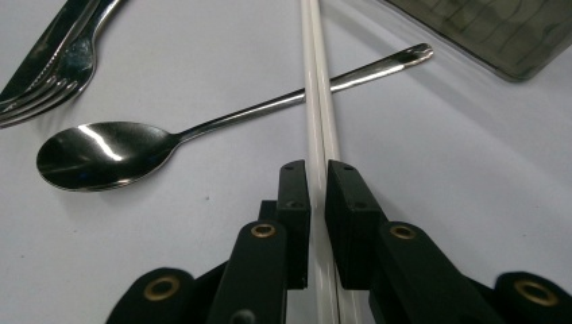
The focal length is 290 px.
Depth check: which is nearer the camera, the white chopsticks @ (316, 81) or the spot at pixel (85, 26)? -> The white chopsticks @ (316, 81)
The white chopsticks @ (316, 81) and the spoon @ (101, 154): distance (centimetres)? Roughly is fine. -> 10 cm
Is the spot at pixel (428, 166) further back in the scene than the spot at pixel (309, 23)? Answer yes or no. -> No
